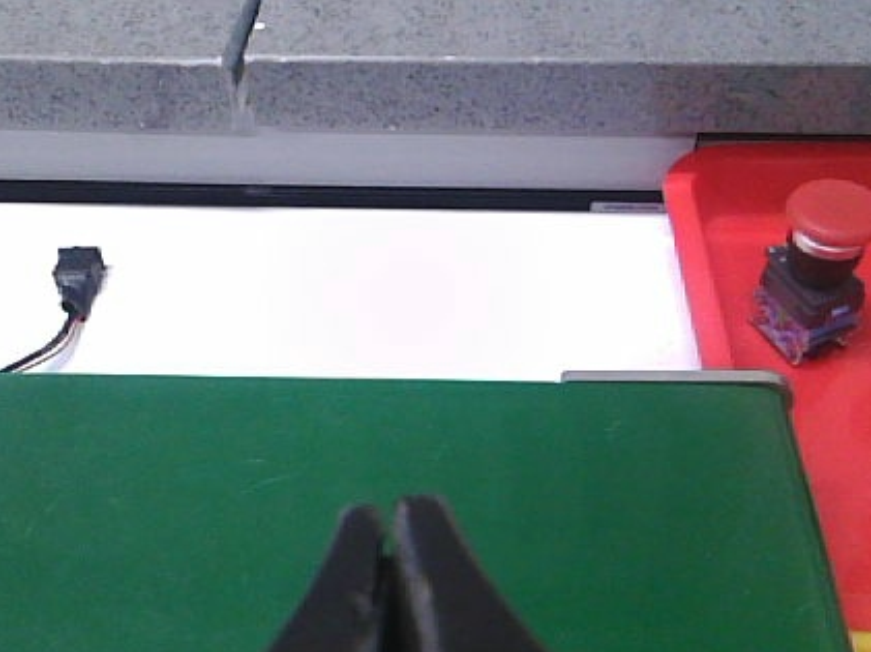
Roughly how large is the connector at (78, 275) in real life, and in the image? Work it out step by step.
Physical span ≈ 3.4 cm
Opposite edges: (67, 312), (87, 247)
Span in pixels = √((87 − 67)² + (312 − 247)²) = 68 px
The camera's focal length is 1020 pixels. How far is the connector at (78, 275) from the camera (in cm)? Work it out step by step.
Distance from the camera = focal length × physical span ÷ span in pixels = 1020 × 3.4 ÷ 68 = 51.0 cm
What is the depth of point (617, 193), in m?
0.529
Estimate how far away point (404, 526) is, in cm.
10.5
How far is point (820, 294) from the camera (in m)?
0.421
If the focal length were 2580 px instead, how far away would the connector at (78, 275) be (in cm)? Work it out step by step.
Distance from the camera = focal length × physical span ÷ span in pixels = 2580 × 3.4 ÷ 68 = 129.0 cm
